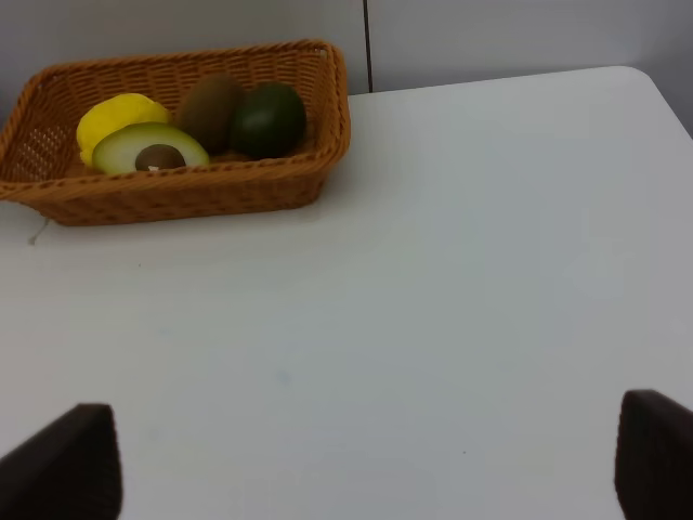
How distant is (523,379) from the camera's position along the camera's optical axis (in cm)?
43.2

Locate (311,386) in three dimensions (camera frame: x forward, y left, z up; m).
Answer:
(0.440, 0.025, -0.084)

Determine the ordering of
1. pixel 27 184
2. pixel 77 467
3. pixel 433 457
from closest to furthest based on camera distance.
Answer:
1. pixel 77 467
2. pixel 433 457
3. pixel 27 184

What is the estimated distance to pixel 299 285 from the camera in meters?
0.501

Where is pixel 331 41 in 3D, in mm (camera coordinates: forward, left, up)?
(660, 17, 218)

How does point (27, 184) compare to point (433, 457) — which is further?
point (27, 184)

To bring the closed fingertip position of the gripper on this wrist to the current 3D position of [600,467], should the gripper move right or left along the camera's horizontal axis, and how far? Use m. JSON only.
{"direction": "right", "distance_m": 0.144}

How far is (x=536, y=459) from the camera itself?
395 millimetres

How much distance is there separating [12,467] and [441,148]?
53.9cm

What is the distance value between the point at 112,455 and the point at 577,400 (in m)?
0.358

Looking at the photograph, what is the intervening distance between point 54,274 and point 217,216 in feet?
0.442

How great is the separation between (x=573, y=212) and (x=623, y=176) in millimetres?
64

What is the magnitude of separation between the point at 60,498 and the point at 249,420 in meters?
0.336

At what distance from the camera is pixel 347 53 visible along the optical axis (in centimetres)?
67.2

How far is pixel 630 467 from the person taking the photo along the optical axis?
0.114 m

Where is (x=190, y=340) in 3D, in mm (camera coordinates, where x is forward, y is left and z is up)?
(474, 114, -57)

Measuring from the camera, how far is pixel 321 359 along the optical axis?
45.4 centimetres

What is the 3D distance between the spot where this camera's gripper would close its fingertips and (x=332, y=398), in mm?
319

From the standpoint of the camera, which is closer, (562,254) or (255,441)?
(255,441)

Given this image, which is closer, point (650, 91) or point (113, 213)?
point (113, 213)

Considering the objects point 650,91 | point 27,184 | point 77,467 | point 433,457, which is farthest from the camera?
point 650,91

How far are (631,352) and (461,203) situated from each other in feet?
0.593

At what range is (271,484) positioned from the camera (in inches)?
15.65

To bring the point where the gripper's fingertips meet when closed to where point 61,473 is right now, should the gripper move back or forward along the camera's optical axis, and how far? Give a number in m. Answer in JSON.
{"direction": "back", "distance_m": 0.022}

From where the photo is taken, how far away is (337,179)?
22.92 inches

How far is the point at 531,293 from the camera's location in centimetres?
47.9

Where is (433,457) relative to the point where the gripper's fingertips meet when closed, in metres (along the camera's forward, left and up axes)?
(0.280, -0.049, -0.089)
